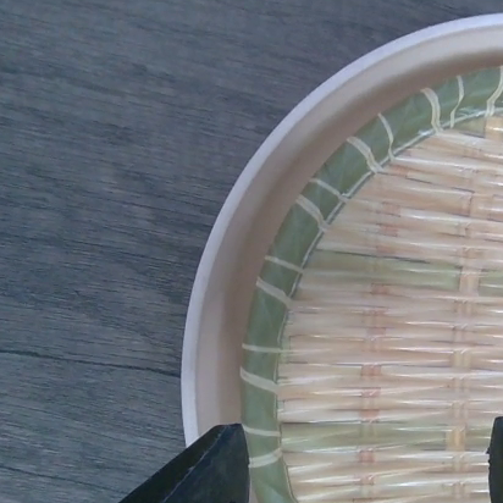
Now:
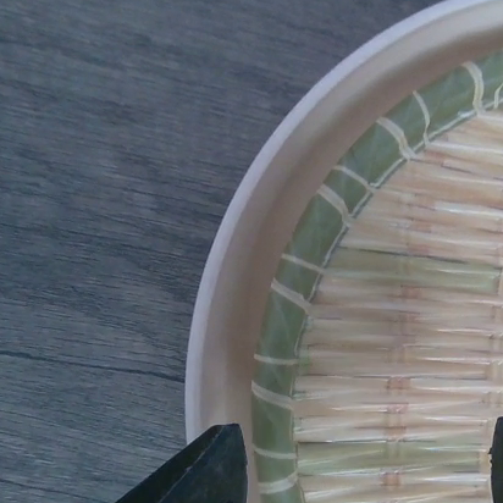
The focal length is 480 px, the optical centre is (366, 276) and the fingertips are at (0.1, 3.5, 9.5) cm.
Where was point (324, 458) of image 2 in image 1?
[305, 437]
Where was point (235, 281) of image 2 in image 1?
[224, 280]
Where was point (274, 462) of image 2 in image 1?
[259, 438]
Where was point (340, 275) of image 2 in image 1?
[317, 274]
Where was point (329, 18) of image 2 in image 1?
[307, 48]
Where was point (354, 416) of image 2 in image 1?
[332, 399]
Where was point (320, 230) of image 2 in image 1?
[298, 234]
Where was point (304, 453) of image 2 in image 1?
[287, 432]
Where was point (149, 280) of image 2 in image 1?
[147, 284]
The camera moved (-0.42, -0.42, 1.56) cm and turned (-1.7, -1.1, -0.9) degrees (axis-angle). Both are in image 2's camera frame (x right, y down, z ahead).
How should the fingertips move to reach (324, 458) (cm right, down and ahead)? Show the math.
In image 1: (305, 437)
Lens distortion: small
With the camera's turn undone = (305, 437) rotated by (1.7, 1.1, 0.9) degrees = (312, 420)
Parallax in y = 420 - 458 = -38 px
Pixels from centre = 420 - 276 = 144 px
Depth = (focal length · move down - pixels from centre · move ahead) / parallax = (480 · (-0.42) - 144 · 1.56) / (-38) = (-201.6 - 224.64) / (-38) = -426.24 / (-38) = 11.2 cm
Right of the camera = (x - centre x) · depth / focal length = (324 - 366) · 11.2 / 480 = -1.0 cm
Down from the camera = (y - centre y) · depth / focal length = (458 - 276) · 11.2 / 480 = 4.2 cm
From the fingertips = (right, down, depth) - fingertips = (-1.0, 4.2, 11.2) - (0.1, 3.5, 9.5) = (-1.1, 0.7, 1.7) cm
Would closing now pinch that exact spot? maybe
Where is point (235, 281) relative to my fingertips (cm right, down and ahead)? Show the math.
In image 1: (224, 280)
Lens distortion: small
With the camera's turn undone = (224, 280) rotated by (1.7, 1.1, 0.9) degrees = (234, 264)
Parallax in y = 264 - 281 = -17 px
Pixels from centre = 264 - 276 = -12 px
Depth = (focal length · move down - pixels from centre · move ahead) / parallax = (480 · (-0.42) - (-12) · 1.56) / (-17) = (-201.6 - (-18.72)) / (-17) = -182.88 / (-17) = 10.8 cm
Right of the camera = (x - centre x) · depth / focal length = (235 - 366) · 10.8 / 480 = -2.9 cm
Down from the camera = (y - centre y) · depth / focal length = (281 - 276) · 10.8 / 480 = 0.1 cm
From the fingertips = (right, down, depth) - fingertips = (-2.9, 0.1, 10.8) - (0.1, 3.5, 9.5) = (-3.0, -3.4, 1.3) cm
Would closing now pinch that exact spot? no
